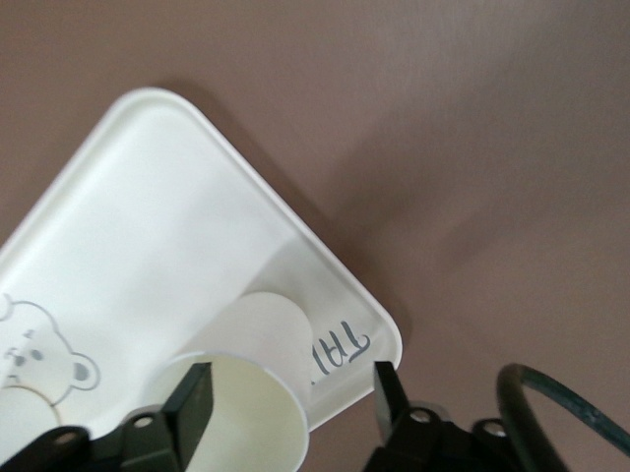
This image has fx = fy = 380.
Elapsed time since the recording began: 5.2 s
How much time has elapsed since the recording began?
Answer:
5.2 seconds have elapsed since the recording began.
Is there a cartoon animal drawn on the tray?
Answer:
Yes, a cartoon animal is drawn on the tray.
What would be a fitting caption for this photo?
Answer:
A robot gripper reaches toward a white cup lying on a white tray with a cartoon drawing.
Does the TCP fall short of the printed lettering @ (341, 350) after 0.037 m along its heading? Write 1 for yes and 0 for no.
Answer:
1
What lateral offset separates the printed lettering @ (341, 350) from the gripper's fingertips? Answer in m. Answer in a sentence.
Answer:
The left-right offset of the printed lettering @ (341, 350) with respect to the end effector is 0.027 m right.
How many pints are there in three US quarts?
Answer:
Six pints
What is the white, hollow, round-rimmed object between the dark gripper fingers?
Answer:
A white cup
